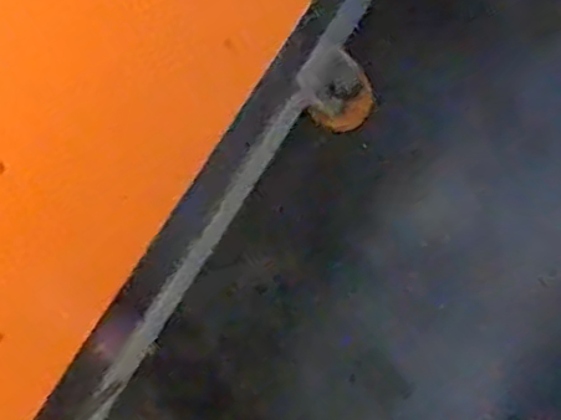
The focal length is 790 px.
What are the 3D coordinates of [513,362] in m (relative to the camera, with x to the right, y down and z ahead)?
(0.420, 0.275, 1.414)

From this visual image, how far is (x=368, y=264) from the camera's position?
1.403m

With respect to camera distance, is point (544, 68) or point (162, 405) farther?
point (544, 68)

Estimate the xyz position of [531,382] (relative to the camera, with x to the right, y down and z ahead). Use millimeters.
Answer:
(451, 310, 1404)

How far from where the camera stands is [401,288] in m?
1.427

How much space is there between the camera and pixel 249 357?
136.1 centimetres

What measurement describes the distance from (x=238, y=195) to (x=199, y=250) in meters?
0.112

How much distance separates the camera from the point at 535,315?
4.569 ft

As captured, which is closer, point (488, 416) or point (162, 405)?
point (162, 405)

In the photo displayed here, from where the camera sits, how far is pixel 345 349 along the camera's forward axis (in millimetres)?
1383

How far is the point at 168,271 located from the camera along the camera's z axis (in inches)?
52.39

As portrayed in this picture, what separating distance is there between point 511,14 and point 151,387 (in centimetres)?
96.8

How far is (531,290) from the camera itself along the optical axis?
54.73 inches

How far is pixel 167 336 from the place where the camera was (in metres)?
1.342

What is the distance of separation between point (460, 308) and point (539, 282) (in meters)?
0.152

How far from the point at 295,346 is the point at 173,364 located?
0.208m

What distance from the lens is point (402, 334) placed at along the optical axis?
142.1 centimetres

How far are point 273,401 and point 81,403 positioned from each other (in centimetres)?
31.2

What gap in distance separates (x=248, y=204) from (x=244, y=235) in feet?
0.177

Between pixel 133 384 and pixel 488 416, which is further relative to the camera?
pixel 488 416

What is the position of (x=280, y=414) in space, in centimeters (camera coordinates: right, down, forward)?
(0.0, 34.5, 134.3)
